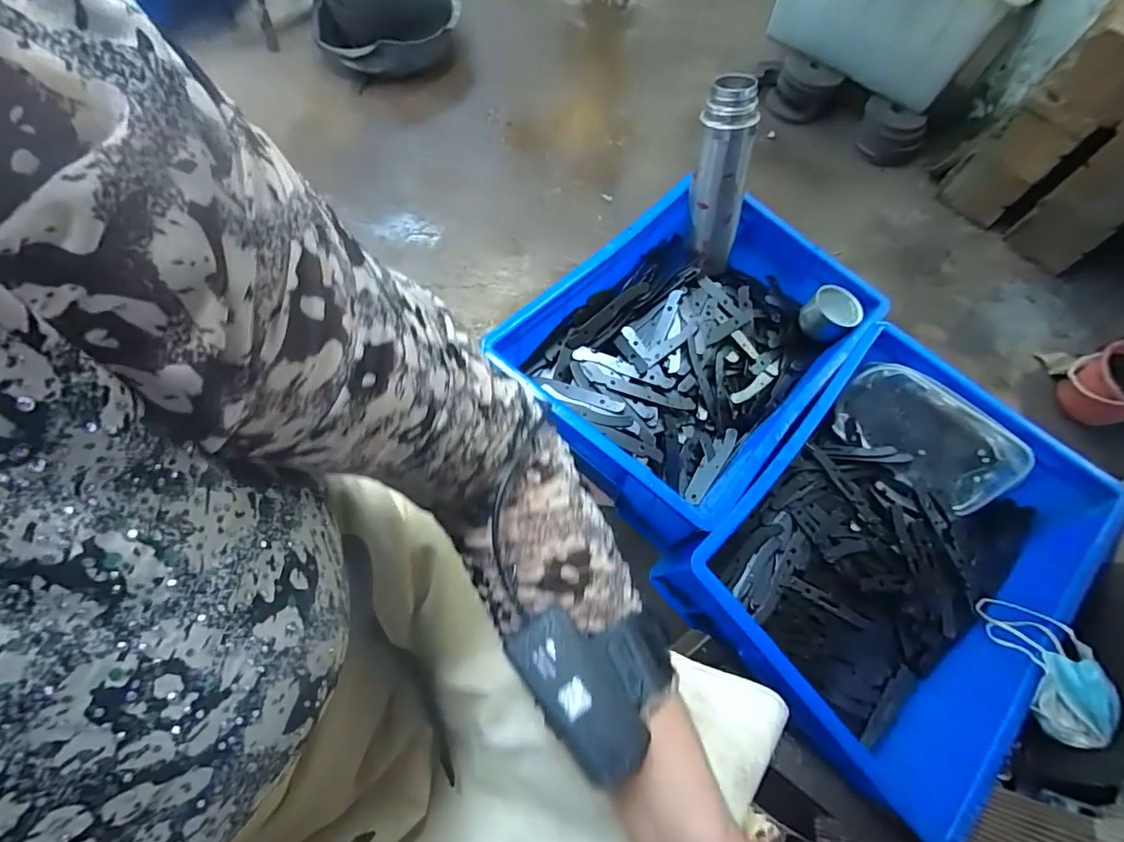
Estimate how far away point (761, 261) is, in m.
0.568
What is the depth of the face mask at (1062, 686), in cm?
45.2
